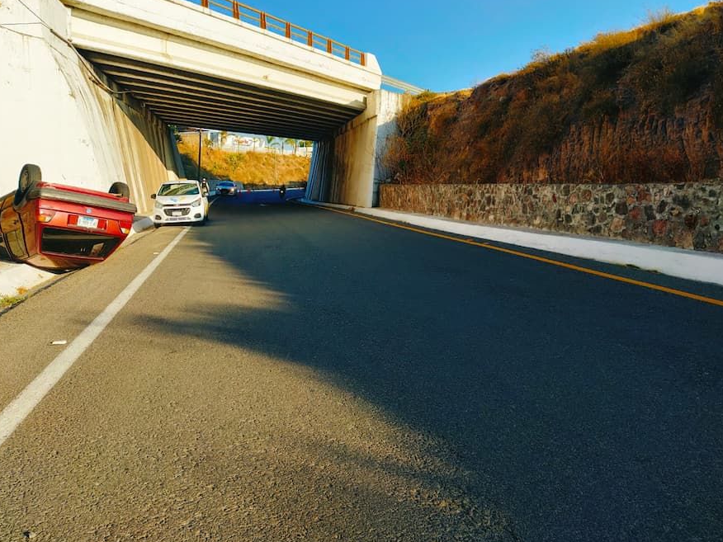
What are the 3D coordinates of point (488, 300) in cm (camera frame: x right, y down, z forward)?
(149, 35, 604)

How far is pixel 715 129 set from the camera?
11.5 metres

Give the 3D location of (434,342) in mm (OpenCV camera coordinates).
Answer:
(625, 616, 4388)

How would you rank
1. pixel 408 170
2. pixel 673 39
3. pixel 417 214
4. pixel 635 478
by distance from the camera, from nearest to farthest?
pixel 635 478 → pixel 673 39 → pixel 417 214 → pixel 408 170

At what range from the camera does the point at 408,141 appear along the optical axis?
2857 cm

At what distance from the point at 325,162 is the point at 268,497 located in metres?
41.8

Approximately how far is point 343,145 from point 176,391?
34.6m

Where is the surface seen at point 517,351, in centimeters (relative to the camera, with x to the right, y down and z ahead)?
(127, 66, 417)

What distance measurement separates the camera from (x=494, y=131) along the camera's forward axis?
832 inches

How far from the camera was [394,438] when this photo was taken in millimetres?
2713

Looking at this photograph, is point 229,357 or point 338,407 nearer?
point 338,407

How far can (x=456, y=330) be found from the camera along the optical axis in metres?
4.77

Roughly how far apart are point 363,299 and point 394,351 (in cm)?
194

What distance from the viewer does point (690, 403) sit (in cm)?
320

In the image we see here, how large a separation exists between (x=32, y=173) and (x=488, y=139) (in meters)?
17.7

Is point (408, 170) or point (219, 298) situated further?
point (408, 170)

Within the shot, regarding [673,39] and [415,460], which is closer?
[415,460]

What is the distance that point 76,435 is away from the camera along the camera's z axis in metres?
2.69

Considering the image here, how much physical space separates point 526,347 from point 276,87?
2366cm

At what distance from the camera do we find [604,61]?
15926 millimetres

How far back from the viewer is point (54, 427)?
2784mm

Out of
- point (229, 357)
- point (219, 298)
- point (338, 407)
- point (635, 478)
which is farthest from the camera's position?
point (219, 298)

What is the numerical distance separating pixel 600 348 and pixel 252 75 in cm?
2327
